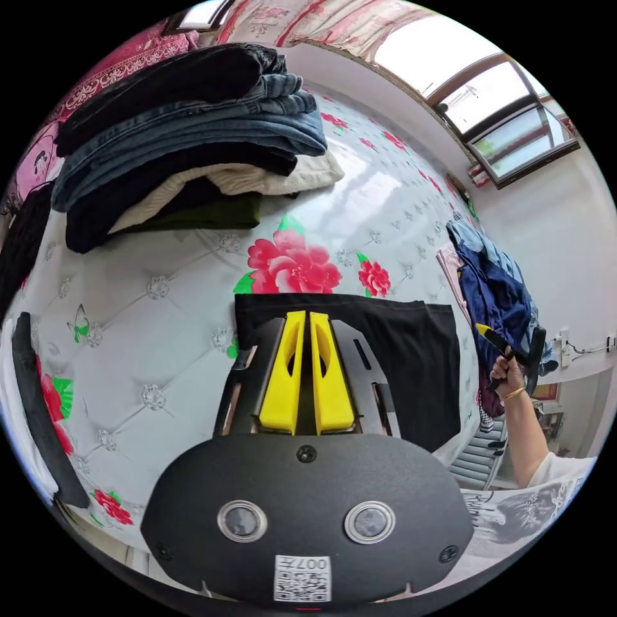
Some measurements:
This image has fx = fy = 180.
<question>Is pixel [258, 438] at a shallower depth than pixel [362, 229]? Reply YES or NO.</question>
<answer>YES</answer>
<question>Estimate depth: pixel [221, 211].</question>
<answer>10.0 inches</answer>
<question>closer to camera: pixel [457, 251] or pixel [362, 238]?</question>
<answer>pixel [362, 238]</answer>
